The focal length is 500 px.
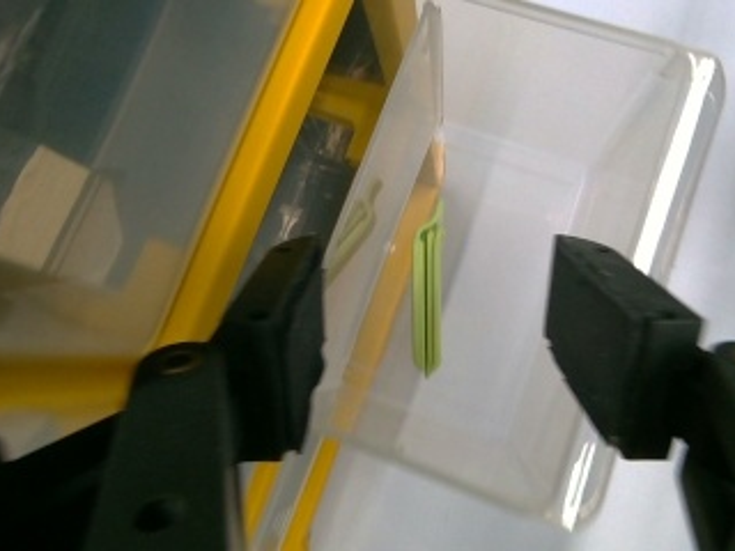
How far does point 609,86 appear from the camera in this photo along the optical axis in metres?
0.140

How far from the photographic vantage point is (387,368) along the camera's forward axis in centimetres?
31.5

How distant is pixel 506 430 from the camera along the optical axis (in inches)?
11.55

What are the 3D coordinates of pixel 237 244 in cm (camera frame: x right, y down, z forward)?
(-3.0, -0.7, 11.8)

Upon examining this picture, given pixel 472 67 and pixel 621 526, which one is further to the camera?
pixel 621 526

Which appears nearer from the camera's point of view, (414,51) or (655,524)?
(414,51)

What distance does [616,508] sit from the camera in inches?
10.80

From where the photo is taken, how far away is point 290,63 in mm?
120

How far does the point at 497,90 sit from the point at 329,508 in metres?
0.257

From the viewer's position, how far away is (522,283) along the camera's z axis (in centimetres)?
30.7

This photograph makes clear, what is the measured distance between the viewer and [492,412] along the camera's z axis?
29.7 cm

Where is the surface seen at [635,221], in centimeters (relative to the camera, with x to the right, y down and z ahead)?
(6.6, -1.3, 11.8)

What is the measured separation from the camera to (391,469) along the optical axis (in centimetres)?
30.3

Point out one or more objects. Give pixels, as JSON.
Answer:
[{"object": "clear drawer", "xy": [511, 258]}]

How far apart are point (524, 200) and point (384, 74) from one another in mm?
158

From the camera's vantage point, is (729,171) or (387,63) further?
(729,171)

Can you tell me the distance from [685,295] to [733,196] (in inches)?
2.75

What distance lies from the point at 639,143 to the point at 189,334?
0.428 feet
